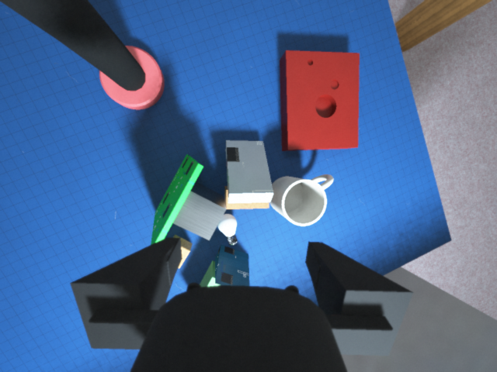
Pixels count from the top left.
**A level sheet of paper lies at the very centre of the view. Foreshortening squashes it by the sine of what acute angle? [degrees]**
79

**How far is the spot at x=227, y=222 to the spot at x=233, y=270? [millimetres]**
79

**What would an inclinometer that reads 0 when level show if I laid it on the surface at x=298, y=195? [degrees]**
1

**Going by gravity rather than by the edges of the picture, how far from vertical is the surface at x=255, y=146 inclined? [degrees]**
48

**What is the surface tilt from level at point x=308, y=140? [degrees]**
0

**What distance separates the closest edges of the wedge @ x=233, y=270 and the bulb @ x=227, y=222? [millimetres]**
15

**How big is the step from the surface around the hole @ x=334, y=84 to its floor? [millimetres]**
3

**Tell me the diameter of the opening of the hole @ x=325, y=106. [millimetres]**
39

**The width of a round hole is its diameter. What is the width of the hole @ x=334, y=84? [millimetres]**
16

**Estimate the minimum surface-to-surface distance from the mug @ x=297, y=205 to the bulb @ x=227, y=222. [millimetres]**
70

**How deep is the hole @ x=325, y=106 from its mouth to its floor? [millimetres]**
14

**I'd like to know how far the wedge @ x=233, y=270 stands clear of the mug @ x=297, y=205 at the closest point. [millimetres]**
98

